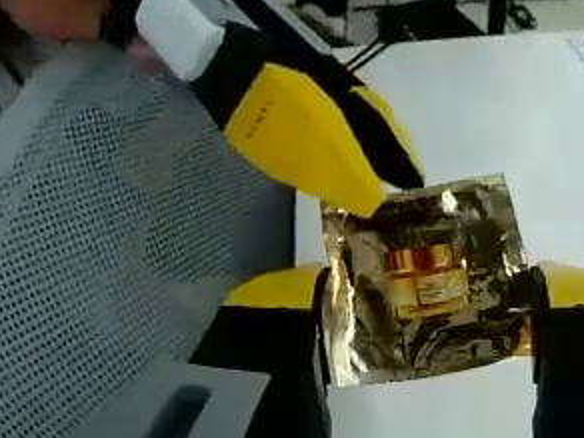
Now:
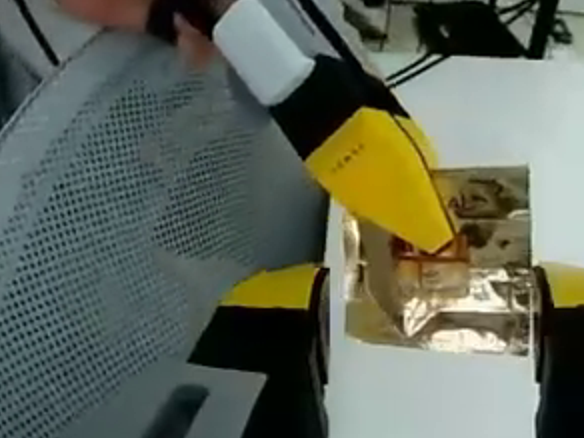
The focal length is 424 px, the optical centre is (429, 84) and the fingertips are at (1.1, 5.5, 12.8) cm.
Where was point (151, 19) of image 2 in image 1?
[102, 26]
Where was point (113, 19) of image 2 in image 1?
[69, 30]
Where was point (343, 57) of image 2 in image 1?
[263, 28]
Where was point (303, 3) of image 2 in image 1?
out of view
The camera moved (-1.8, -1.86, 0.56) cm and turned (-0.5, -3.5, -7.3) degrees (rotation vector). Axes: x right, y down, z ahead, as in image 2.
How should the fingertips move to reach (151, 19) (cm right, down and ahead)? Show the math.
In image 1: (102, 26)
Lens distortion: too large to triangulate
Depth by eye ≈ 16.5 cm
Right of the camera ≈ -13.0 cm
Down from the camera ≈ -3.1 cm
From the fingertips = (right, down, depth) - fingertips = (-13.0, -3.1, 16.5) - (1.1, 5.5, 12.8) = (-14.1, -8.6, 3.7) cm
Would the fingertips close on that exact spot? no
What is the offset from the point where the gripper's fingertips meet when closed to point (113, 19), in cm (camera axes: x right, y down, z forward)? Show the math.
In image 1: (69, 30)
Lens distortion: too large to triangulate
Depth by eye ≈ 15.8 cm
Right of the camera ≈ -15.0 cm
Down from the camera ≈ -3.1 cm
From the fingertips = (right, down, depth) - fingertips = (-15.0, -3.1, 15.8) - (1.1, 5.5, 12.8) = (-16.1, -8.6, 3.0) cm
Would the fingertips close on that exact spot? no
